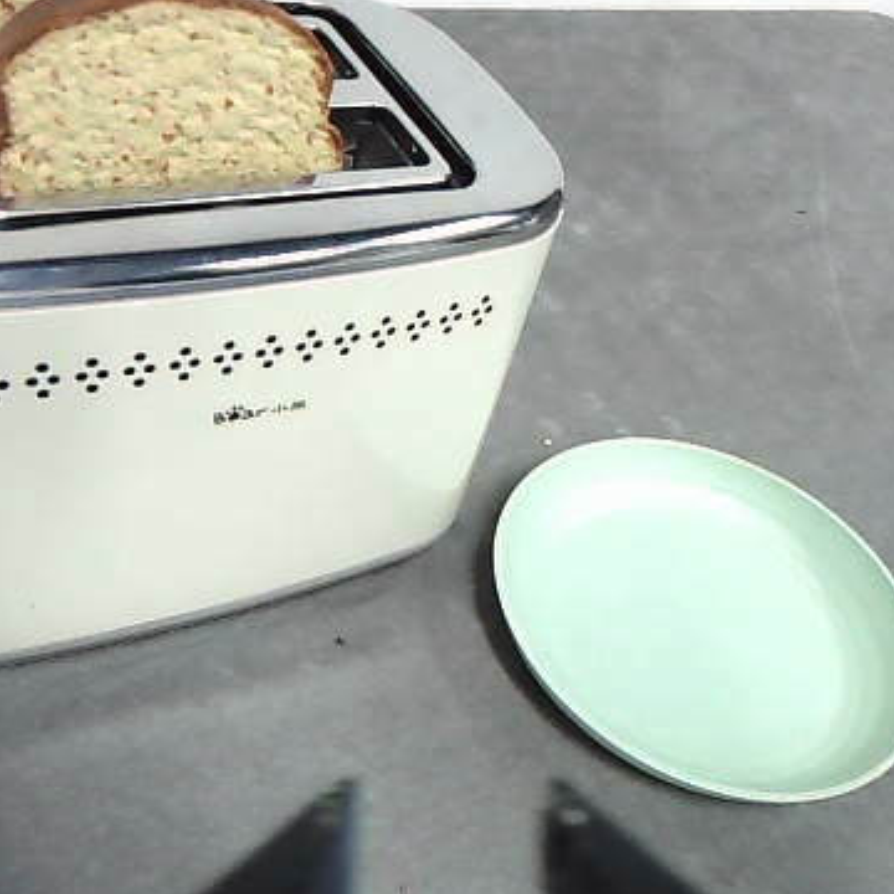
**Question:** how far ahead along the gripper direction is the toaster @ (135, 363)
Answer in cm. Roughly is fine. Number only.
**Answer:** 21

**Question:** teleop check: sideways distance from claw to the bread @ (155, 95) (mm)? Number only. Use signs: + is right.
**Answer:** -84

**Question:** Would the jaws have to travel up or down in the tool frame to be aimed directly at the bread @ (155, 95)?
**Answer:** up

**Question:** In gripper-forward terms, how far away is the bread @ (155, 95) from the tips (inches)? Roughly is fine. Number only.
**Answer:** 9

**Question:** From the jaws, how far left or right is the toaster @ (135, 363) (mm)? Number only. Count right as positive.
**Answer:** -89

